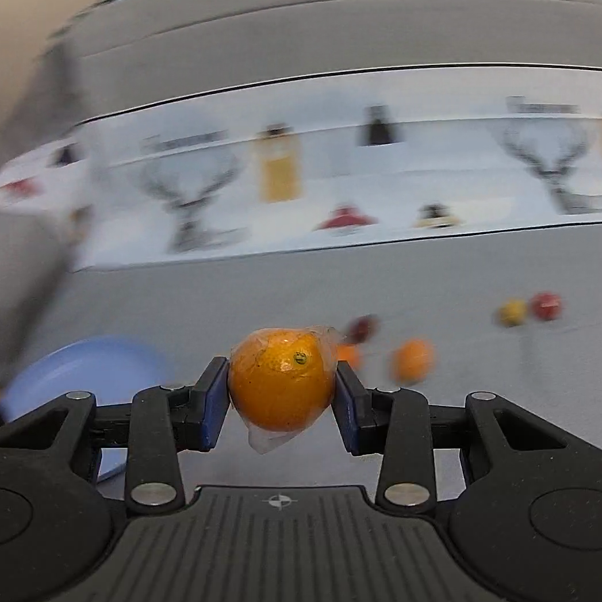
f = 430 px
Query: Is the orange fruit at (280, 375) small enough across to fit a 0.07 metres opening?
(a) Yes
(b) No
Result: a
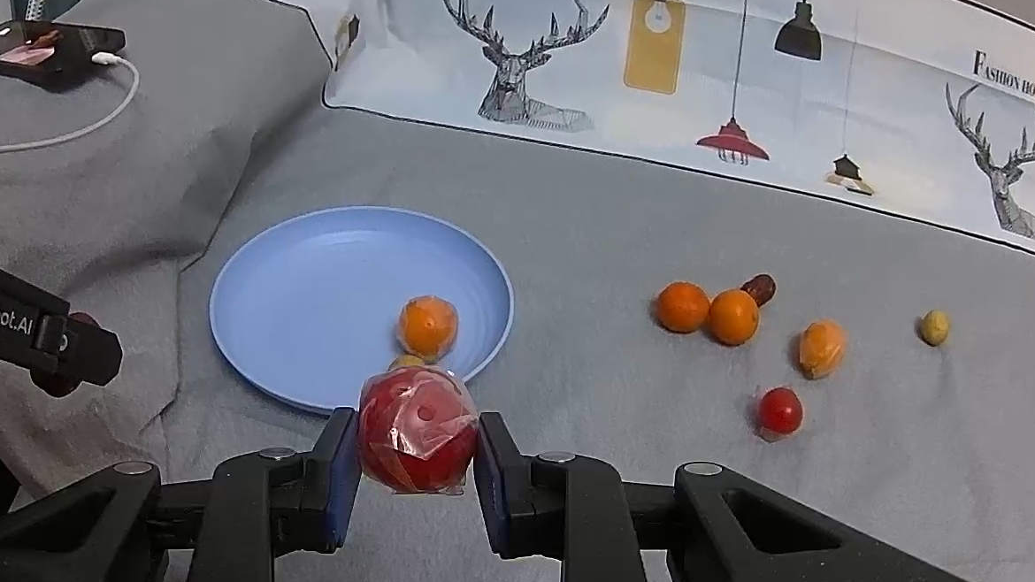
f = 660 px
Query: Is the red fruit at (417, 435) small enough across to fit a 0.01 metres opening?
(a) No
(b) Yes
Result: a
